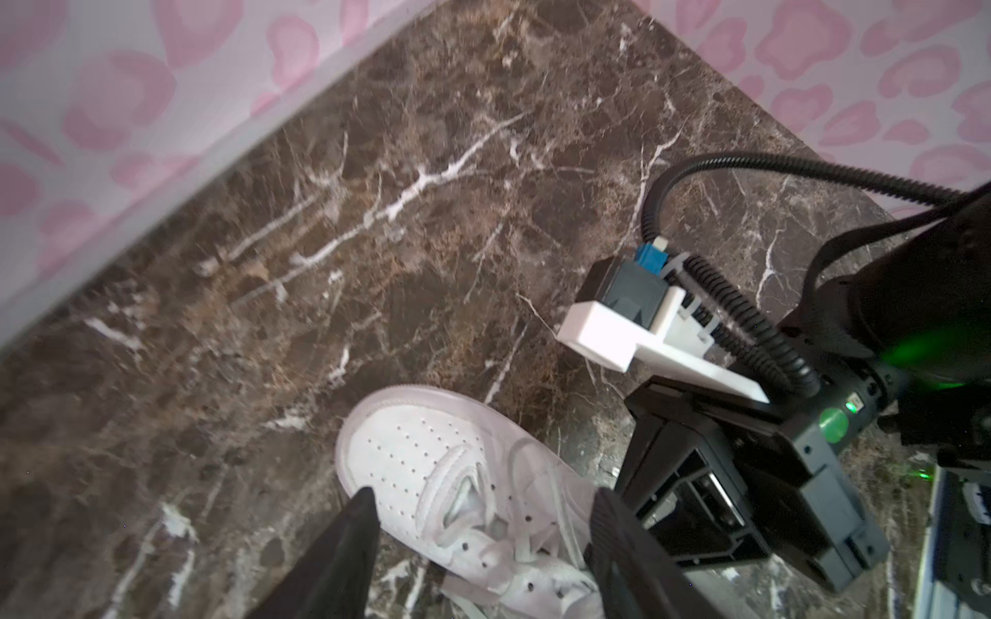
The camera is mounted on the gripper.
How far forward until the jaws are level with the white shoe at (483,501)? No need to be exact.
3 in
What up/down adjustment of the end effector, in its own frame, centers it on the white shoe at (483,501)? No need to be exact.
down: 4 in
